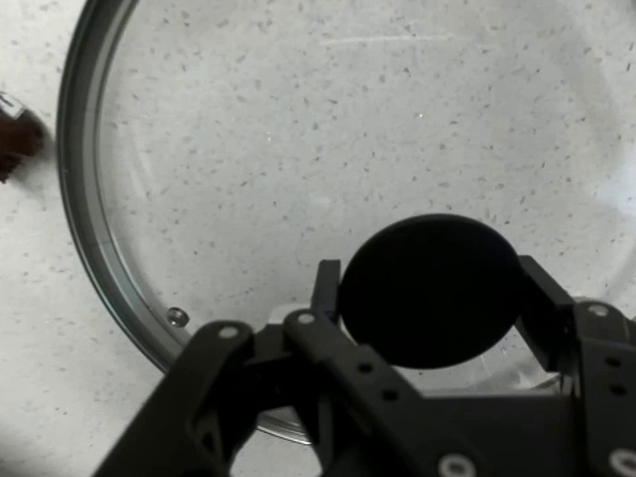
(1) How much distance separates the camera from the surface at (x=576, y=252)?
Solution: 24.2 centimetres
(2) Range to the surface at (x=46, y=333)?
Solution: 26.3 centimetres
(3) Tell me whether the surface at (x=463, y=442) is closer to the camera than the surface at (x=35, y=147). Return a boolean.
Solution: true
(4) I'm wondering how far the surface at (x=576, y=252) is from the surface at (x=169, y=59).
Solution: 21.2 centimetres
(5) Depth of the surface at (x=545, y=144) from the viewer?
Solution: 21.5 centimetres
(6) Find the distance between the surface at (x=257, y=194) and the camera.
Solution: 22.6 centimetres
(7) Find the distance between the surface at (x=169, y=59) and the camera.
Solution: 19.8 centimetres
